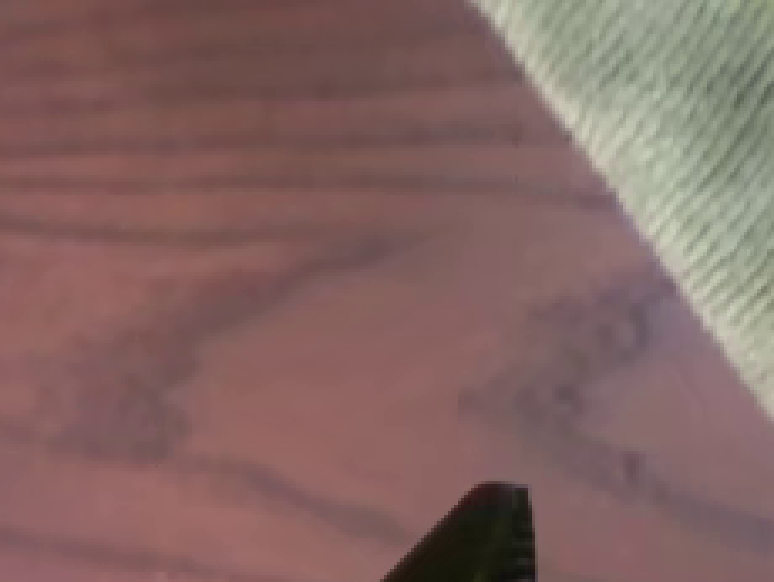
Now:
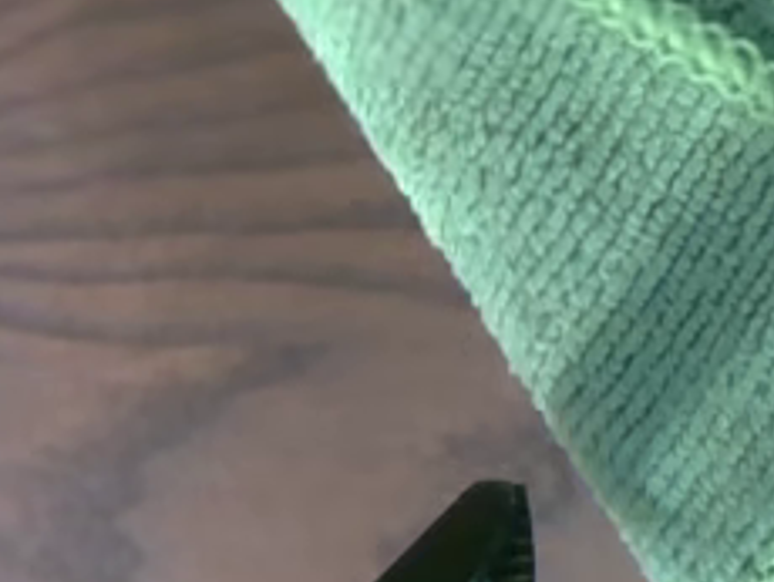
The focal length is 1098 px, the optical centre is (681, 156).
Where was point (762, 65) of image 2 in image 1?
out of view
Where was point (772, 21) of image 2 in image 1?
out of view
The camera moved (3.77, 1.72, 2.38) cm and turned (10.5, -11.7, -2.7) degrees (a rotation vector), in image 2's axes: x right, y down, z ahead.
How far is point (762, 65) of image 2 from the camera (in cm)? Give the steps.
In image 1: out of view, so can't triangulate
Depth: about 9.2 cm
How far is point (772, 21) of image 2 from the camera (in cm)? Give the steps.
In image 1: out of view, so can't triangulate
Depth: about 9.2 cm
